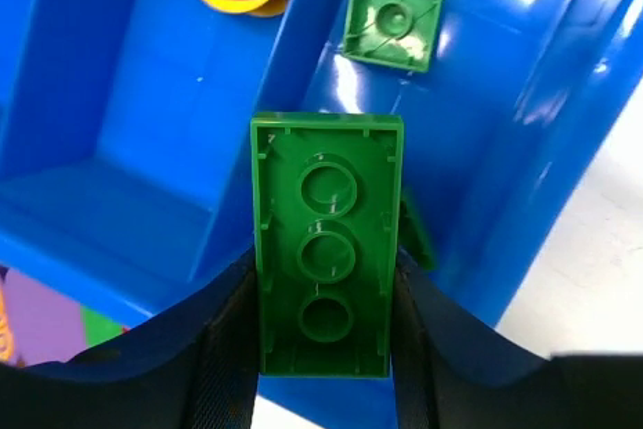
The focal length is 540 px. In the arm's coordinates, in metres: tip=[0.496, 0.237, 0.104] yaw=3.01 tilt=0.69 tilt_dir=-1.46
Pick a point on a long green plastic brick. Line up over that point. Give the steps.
Long green plastic brick: pixel (325, 168)
Spot straight below the gripper: (328, 258)
Gap right in the image ≈ 0.006 m
Gap up in the image ≈ 0.029 m
Image right, in the arm's axes = (cos(yaw), sin(yaw)) = (cos(3.01), sin(3.01)) = (-0.991, 0.131)
Image up, in the arm's axes = (-sin(yaw), cos(yaw)) = (-0.131, -0.991)
Move = gap right × image right + gap up × image up = 0.006 × (-0.991, 0.131) + 0.029 × (-0.131, -0.991) = (-0.010, -0.028) m
Goal = tip + move = (0.496, 0.237) + (-0.010, -0.028) = (0.486, 0.209) m
Length of the move = √((-0.010)² + (-0.028)²) = 0.030 m
Lined up before moving (within 0.02 m)? 0.030 ≥ 0.02, so no
